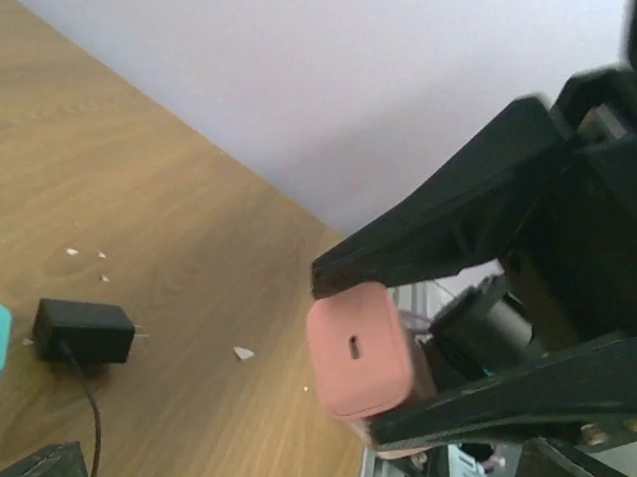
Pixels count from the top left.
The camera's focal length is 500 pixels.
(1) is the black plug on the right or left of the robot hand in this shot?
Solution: Left
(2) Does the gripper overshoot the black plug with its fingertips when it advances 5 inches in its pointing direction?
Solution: Nope
